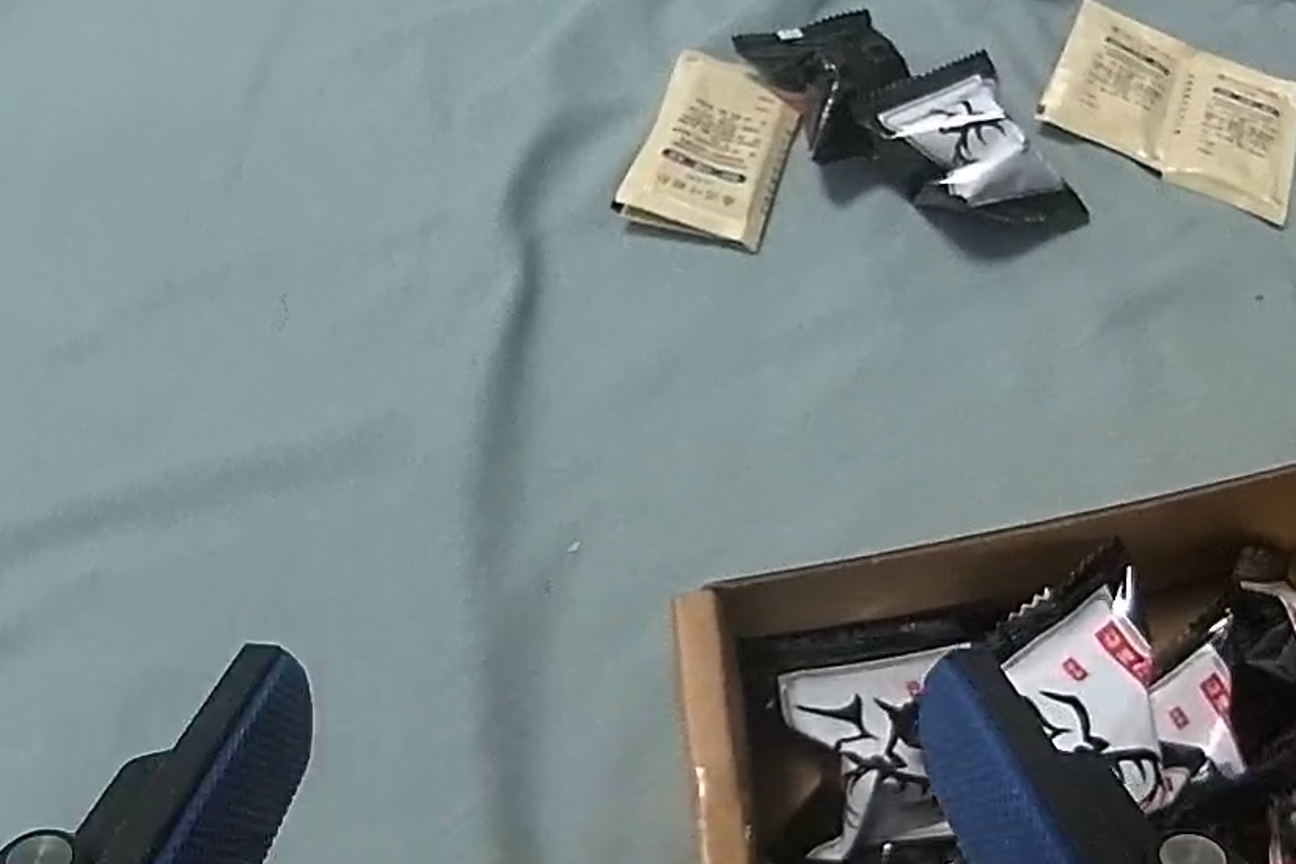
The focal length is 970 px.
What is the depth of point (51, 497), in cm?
29.3
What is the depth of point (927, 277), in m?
0.280
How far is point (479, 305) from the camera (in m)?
0.297
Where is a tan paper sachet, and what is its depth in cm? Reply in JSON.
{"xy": [710, 159], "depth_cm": 30.5}
